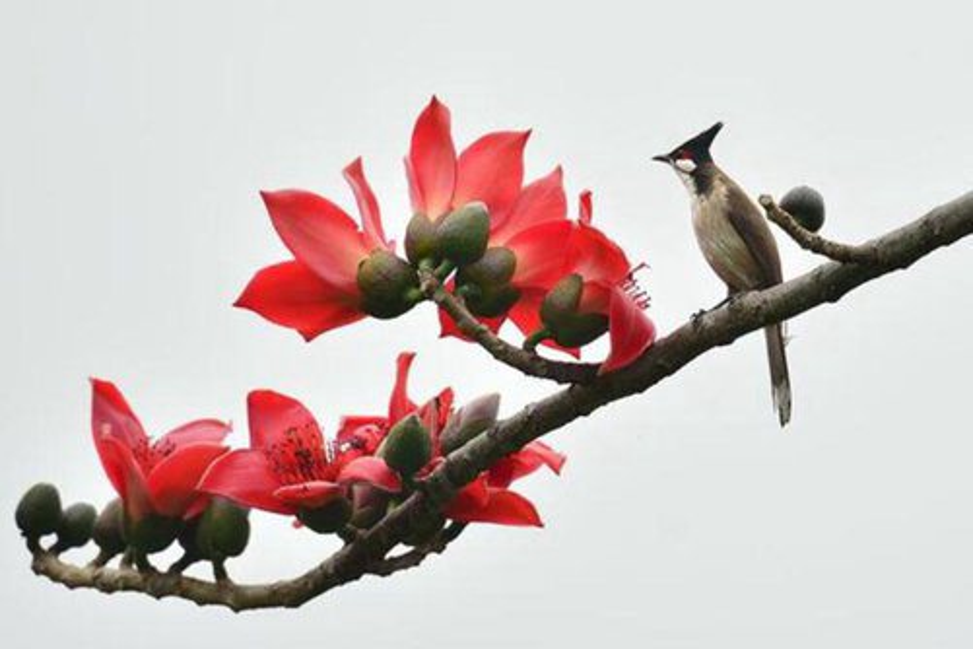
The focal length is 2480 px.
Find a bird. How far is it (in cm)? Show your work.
Pixel: (735, 243)
Endpoints: (692, 138), (789, 418)
Apparent size = sqrt((789 - 692)**2 + (418 - 138)**2) = 296 px
True size ~ 18.5 cm
Distance from the camera = focal length * true size / apparent size = 2480 * 18.5 / 296 = 155.0 cm
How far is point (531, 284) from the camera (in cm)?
92.5
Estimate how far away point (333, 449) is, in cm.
95.2
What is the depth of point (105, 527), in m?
0.958
